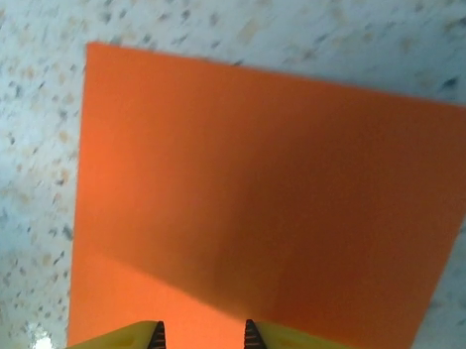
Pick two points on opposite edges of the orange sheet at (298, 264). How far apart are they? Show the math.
True size: about 9.6 cm
Edge pixels: (75, 226), (434, 288)
Size in pixels = sqrt((434 - 75)^2 + (288 - 226)^2) = 364 px
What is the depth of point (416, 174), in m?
0.080
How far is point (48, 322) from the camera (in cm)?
13.5
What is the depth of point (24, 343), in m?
0.143
